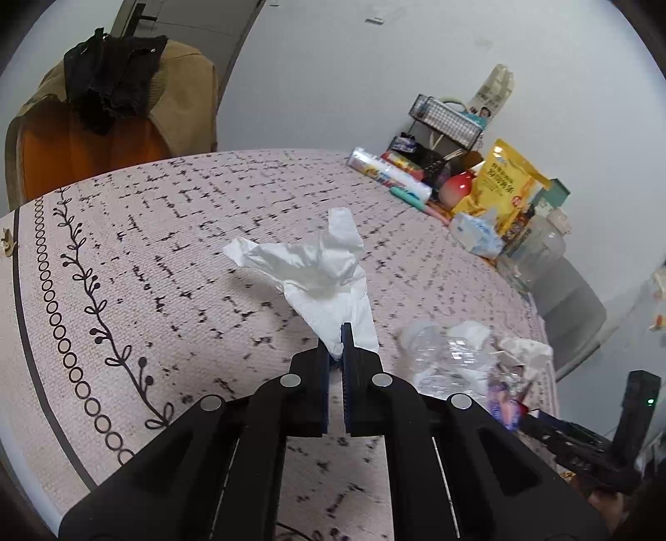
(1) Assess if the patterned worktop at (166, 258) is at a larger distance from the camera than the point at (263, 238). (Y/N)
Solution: N.
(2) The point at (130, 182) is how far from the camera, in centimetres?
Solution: I'd say 20.3cm.
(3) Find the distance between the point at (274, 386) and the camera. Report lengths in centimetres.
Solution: Roughly 7.4cm from the viewpoint.
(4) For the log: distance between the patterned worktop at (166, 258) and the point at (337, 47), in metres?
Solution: Around 1.278m, point to point.
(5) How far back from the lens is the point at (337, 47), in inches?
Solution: It's roughly 35.0in from the lens.
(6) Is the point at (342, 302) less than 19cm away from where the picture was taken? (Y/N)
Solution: Y.
